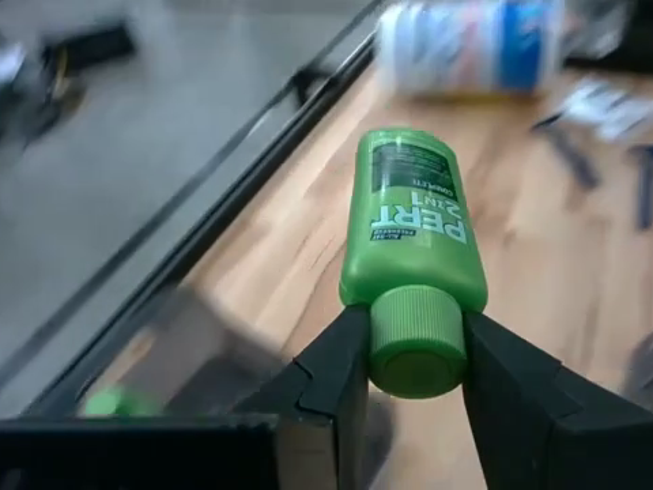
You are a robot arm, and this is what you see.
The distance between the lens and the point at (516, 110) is five hundred twenty-four millimetres.
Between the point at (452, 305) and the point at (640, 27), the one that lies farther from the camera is the point at (640, 27).
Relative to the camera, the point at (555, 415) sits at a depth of fifty-six millimetres.
